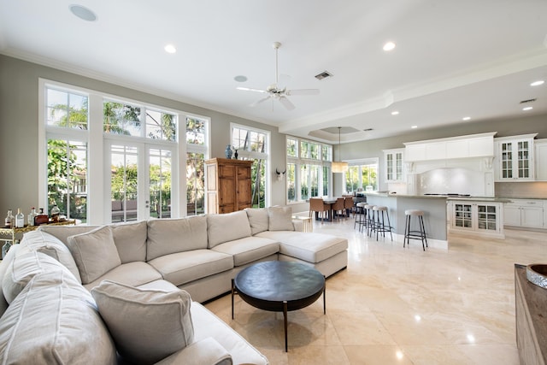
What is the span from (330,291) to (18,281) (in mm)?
2749

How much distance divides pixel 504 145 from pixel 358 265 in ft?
19.7

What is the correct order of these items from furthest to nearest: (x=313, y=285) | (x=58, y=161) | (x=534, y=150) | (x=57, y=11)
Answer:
(x=534, y=150) → (x=58, y=161) → (x=57, y=11) → (x=313, y=285)

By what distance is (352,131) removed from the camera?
8.73 m

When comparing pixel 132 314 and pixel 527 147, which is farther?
pixel 527 147

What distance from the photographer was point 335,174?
10.3 meters

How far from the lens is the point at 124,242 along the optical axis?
2539 millimetres

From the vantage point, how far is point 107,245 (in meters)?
2.30

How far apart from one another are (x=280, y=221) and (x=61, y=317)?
342 centimetres

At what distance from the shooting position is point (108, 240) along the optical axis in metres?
2.34

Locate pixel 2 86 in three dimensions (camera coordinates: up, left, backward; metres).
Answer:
(1.40, 3.96, -3.32)

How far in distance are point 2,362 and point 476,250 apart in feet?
19.7

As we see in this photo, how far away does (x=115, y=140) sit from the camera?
4.41 m

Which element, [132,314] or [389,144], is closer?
[132,314]

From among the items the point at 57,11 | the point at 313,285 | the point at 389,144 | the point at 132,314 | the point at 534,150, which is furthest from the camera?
the point at 389,144

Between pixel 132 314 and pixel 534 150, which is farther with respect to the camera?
pixel 534 150

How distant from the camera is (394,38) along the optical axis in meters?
3.07

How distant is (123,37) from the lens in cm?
307

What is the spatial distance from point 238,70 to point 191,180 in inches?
111

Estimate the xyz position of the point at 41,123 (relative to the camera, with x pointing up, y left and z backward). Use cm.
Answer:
(93, 366, -359)

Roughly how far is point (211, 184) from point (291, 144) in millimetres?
3831

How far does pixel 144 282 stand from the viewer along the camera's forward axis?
211cm

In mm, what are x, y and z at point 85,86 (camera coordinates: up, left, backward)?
(1687, 3306, -4012)
